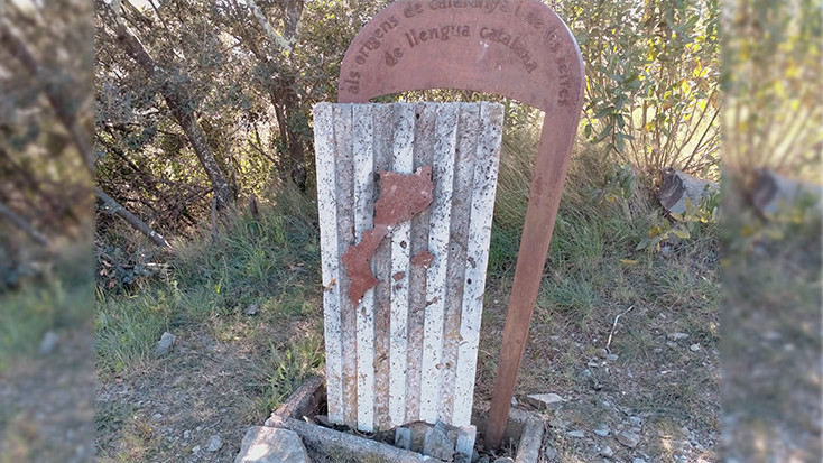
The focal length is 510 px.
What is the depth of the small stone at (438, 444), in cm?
194.3
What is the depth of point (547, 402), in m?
2.31
